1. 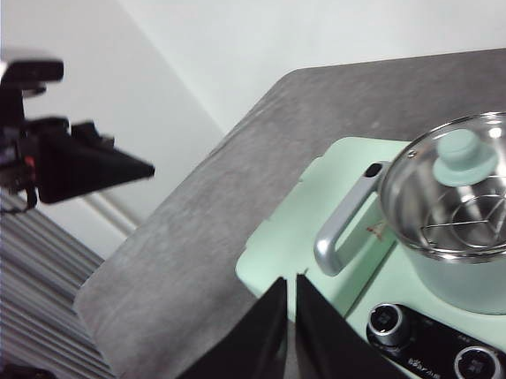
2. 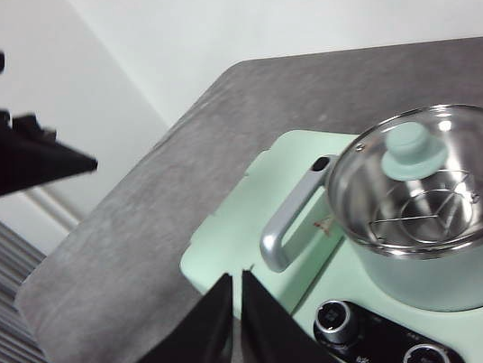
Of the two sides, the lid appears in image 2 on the right.
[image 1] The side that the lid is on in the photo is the right.
